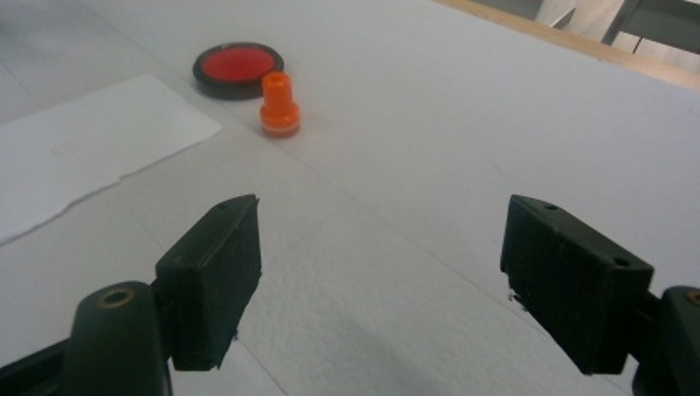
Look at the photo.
- Find the depth of pixel column 180, row 108. Answer in cm. A rough figure will do.
- 26 cm
- Is the distance from the camera to pixel column 33, row 243 smaller than the distance from the camera to pixel column 596, row 241? True or false?
- False
- What distance separates pixel column 33, row 243 from pixel column 189, row 170, in cm? A rough figure will do.
- 8 cm
- Estimate the true distance between pixel column 180, row 108 and pixel column 127, row 271. Answer in cm. A rough figure will do.
- 14 cm
